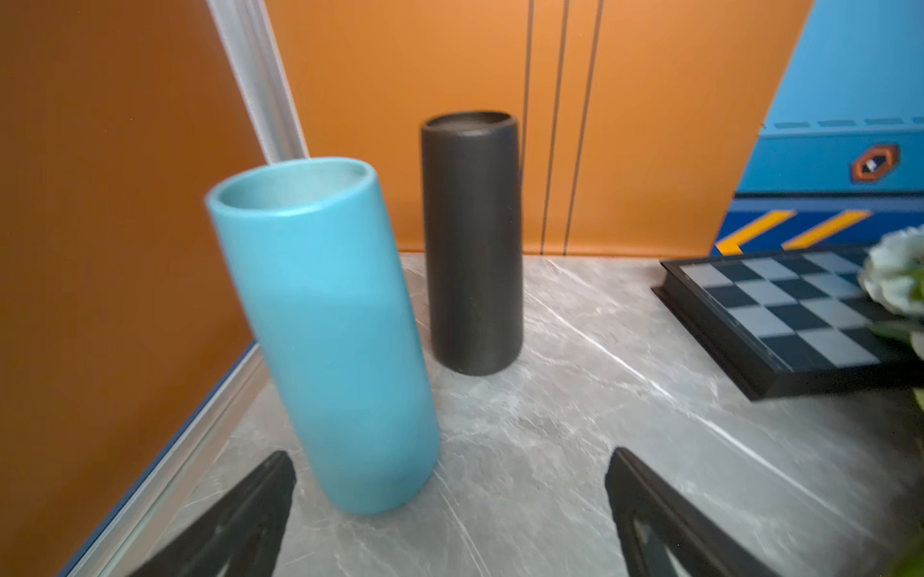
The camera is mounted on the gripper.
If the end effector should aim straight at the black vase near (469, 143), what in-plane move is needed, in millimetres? right by 11, then up by 69
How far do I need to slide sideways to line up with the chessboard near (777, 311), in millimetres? right by 310
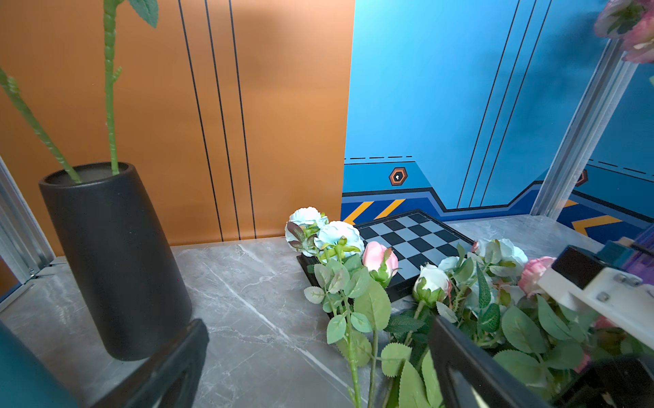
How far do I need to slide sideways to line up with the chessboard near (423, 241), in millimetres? right by 200
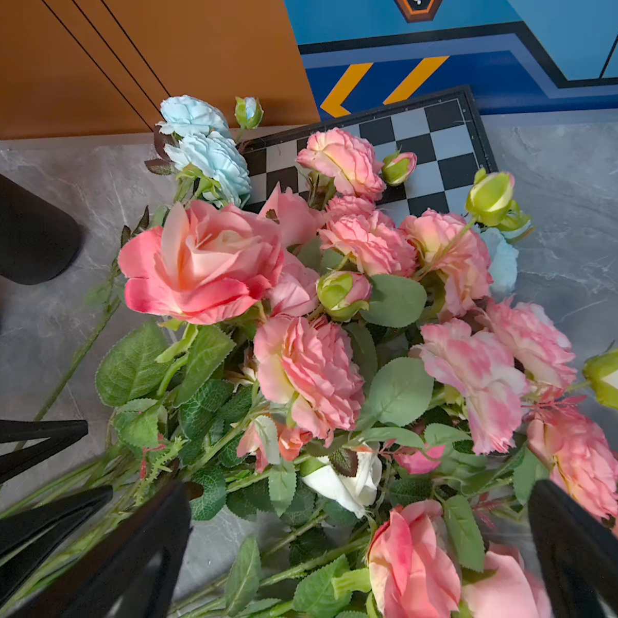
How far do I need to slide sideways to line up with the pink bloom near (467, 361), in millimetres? right by 57
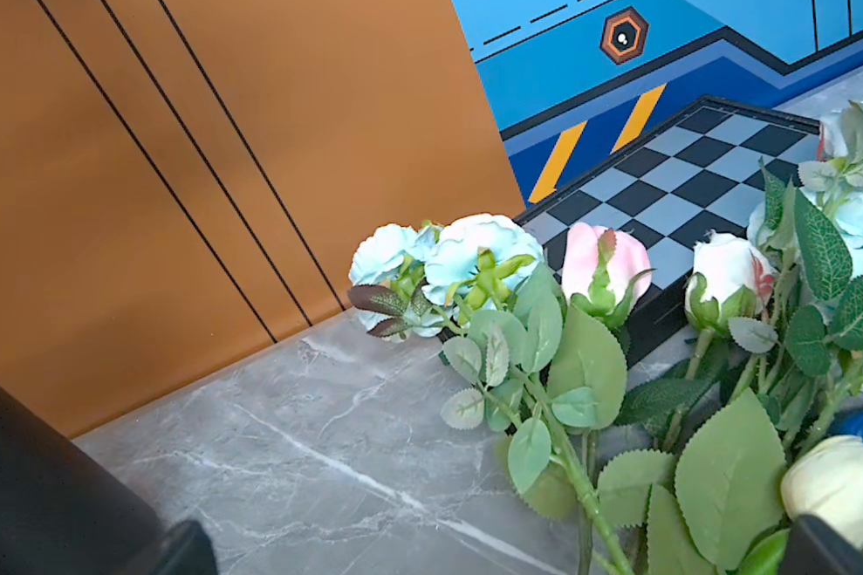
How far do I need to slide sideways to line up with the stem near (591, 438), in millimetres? right by 44
